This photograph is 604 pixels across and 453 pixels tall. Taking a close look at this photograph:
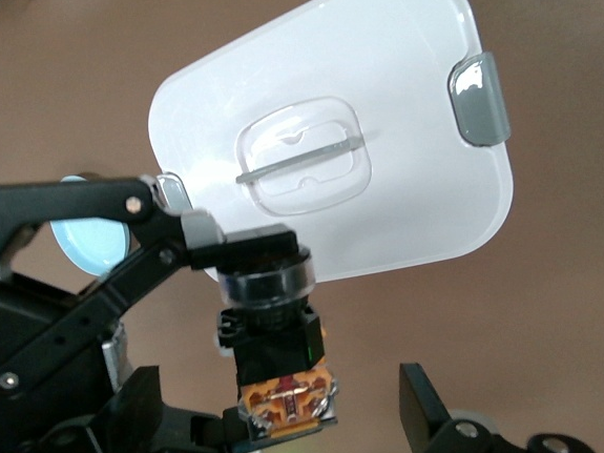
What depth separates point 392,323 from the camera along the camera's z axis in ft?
1.819

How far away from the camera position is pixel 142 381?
0.137m

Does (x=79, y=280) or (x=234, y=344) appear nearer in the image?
(x=234, y=344)

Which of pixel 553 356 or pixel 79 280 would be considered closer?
pixel 553 356

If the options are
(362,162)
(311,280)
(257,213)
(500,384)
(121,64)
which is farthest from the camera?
(121,64)

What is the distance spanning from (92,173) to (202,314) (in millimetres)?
306

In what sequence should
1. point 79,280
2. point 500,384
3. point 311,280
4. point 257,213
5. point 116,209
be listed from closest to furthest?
1. point 116,209
2. point 311,280
3. point 257,213
4. point 500,384
5. point 79,280

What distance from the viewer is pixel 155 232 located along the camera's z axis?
0.192 meters

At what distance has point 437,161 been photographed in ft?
1.054

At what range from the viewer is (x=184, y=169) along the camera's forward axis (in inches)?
16.29

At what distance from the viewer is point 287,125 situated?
0.360 metres

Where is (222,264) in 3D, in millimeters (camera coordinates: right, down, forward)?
(-39, 19, 201)

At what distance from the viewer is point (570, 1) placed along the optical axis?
378 mm

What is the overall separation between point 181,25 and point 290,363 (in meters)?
0.508

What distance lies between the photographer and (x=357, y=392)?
0.617 m

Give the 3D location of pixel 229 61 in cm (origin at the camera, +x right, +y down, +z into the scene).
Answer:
(-6.5, -14.7, 36.1)

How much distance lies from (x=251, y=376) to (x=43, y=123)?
707 millimetres

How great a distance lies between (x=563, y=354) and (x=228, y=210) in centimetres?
42.6

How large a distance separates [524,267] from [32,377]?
474mm

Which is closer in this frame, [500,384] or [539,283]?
[539,283]

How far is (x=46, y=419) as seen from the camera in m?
0.189

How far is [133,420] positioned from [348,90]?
28.1 centimetres

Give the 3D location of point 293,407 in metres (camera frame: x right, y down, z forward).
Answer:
(-0.004, 0.091, 0.205)
